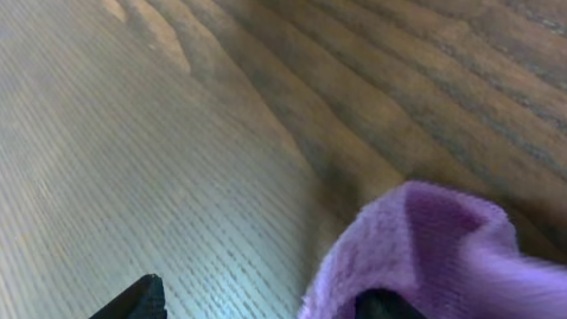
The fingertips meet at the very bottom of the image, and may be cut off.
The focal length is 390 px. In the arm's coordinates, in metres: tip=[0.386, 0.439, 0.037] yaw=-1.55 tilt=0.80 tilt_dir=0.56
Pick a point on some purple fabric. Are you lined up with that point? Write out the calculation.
Purple fabric: at (541, 316)
Where the gripper would land if it went straight down: (312, 292)
Gap right in the picture ≈ 0.063 m
Gap up in the picture ≈ -0.003 m
Picture right, in the arm's axes = (cos(yaw), sin(yaw)) = (cos(-1.55), sin(-1.55)) = (0.021, -1.000)
Picture up, in the arm's axes = (-sin(yaw), cos(yaw)) = (1.000, 0.021)
Move = gap right * picture right + gap up * picture up = 0.063 * (0.021, -1.000) + (-0.003) * (1.000, 0.021) = (-0.002, -0.063) m
Goal = tip + move = (0.386, 0.439) + (-0.002, -0.063) = (0.384, 0.376) m
Length of the move = sqrt((-0.002)^2 + (-0.063)^2) = 0.063 m
Lined up (within 0.02 m)? 0.063 >= 0.02, so no
